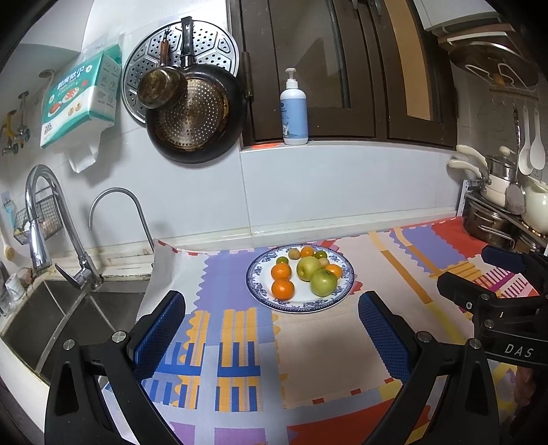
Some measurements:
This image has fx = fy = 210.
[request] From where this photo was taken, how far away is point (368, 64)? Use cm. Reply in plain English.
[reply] Close to 39.5 cm.
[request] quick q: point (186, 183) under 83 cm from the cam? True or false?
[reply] True.
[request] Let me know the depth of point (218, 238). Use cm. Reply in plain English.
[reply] Approximately 51.4 cm.
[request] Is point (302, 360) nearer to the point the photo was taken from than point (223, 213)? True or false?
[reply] True.
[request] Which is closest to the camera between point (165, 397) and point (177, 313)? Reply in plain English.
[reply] The nearer one is point (177, 313).
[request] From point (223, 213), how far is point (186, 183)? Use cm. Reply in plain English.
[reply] Around 11.4 cm, point to point.
